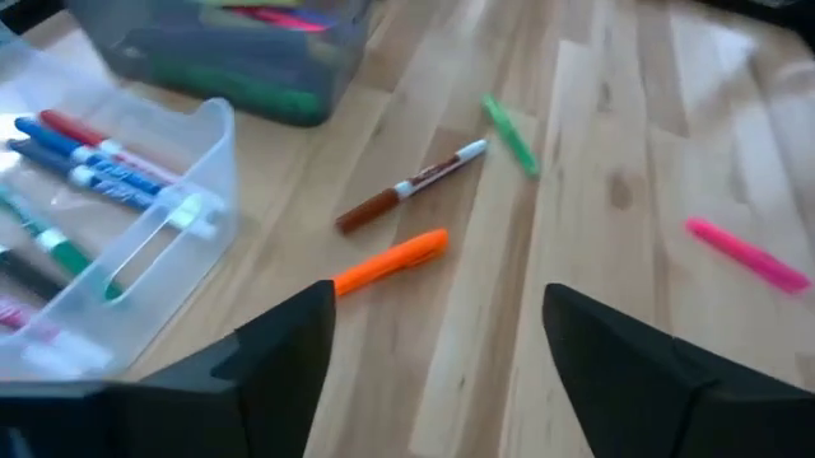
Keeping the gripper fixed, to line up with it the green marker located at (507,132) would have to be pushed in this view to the left.
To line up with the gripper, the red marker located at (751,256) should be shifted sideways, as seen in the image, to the left.
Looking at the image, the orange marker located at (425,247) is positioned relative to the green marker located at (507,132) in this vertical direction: down.
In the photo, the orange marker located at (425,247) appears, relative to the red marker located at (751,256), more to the left.
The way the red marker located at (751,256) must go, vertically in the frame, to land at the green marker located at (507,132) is up.
